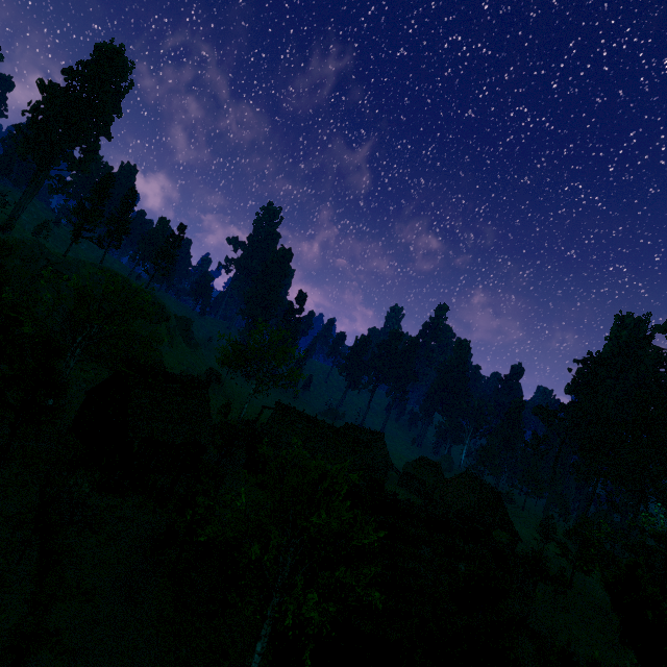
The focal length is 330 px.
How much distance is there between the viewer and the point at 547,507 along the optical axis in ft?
213

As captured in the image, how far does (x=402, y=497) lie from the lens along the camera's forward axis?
55.5m

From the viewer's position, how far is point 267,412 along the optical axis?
236 feet

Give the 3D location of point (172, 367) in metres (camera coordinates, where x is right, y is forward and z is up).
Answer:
(-30.09, 62.31, -6.33)

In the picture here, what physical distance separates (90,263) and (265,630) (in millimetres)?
66947

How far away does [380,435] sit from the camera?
66875 millimetres

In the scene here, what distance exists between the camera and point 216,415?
171 ft

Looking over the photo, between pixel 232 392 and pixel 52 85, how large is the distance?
63.8 meters

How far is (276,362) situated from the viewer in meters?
45.4

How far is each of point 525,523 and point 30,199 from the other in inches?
4550

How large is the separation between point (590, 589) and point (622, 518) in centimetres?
4198

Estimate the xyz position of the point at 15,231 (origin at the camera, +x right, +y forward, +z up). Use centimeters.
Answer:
(-7053, 7388, 2251)

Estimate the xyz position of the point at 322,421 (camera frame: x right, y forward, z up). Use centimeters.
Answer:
(-137, 4162, -1099)

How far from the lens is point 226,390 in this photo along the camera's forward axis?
7038cm

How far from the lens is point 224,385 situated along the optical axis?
242ft

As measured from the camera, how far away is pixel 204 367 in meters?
76.4
